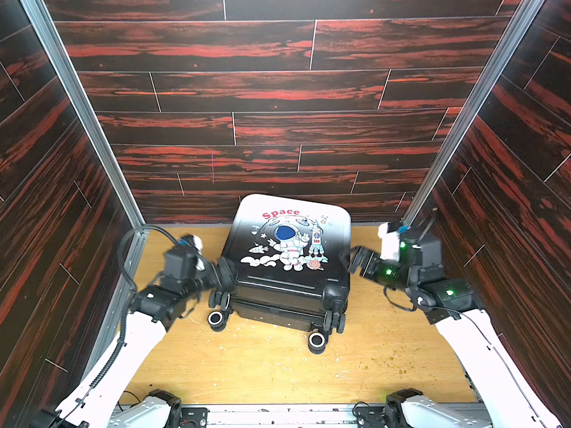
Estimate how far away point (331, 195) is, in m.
1.131
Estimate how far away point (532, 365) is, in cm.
68.0
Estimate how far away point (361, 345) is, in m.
0.888
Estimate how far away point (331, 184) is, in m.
1.071
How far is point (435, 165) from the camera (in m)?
1.006
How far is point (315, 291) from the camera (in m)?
0.749
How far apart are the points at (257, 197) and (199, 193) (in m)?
0.268
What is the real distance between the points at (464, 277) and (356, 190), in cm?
47.9
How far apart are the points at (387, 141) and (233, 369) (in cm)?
91.5
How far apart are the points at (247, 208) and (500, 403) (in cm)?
77.7
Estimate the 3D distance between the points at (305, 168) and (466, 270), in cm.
63.5
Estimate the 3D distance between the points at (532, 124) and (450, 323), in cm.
59.5
